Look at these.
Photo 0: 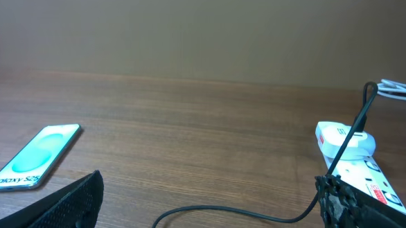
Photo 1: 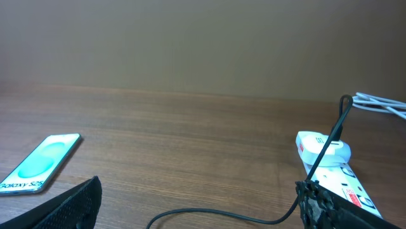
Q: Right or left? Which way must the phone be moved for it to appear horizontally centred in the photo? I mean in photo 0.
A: right
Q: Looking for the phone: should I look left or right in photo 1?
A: left
